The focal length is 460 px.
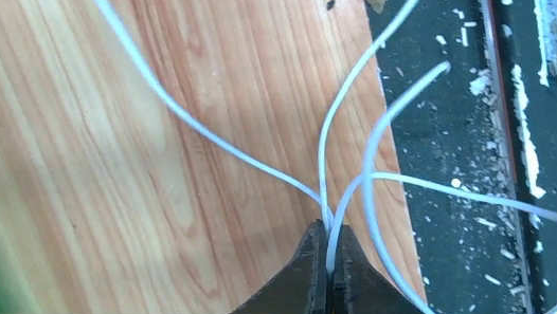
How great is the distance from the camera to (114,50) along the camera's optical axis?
0.152 meters

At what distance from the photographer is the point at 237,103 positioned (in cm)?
14.9

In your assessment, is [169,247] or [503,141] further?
[169,247]

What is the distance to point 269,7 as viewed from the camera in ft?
0.464

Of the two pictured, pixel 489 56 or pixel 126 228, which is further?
pixel 126 228

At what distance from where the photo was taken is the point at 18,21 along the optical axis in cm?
15.4

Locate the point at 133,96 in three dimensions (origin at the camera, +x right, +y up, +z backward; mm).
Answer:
(-46, 19, -154)

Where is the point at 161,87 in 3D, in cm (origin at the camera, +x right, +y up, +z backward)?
(-3.6, 2.2, -15.2)

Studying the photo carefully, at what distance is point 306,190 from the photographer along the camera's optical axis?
151 millimetres

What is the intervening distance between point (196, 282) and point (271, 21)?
0.305ft

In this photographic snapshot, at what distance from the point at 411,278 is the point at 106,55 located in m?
0.124

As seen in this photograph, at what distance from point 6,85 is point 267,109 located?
0.278ft

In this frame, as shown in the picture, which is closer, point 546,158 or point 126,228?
point 546,158

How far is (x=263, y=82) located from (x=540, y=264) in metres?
0.110

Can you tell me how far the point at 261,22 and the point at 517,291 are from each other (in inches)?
5.13

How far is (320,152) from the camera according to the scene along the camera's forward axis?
148mm

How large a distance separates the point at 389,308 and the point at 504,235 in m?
0.096

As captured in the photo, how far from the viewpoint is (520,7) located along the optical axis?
5.06 inches

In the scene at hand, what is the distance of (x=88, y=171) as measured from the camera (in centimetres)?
16.2

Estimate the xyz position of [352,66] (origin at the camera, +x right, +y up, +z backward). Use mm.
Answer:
(23, 28, -141)

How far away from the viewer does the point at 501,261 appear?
0.510ft
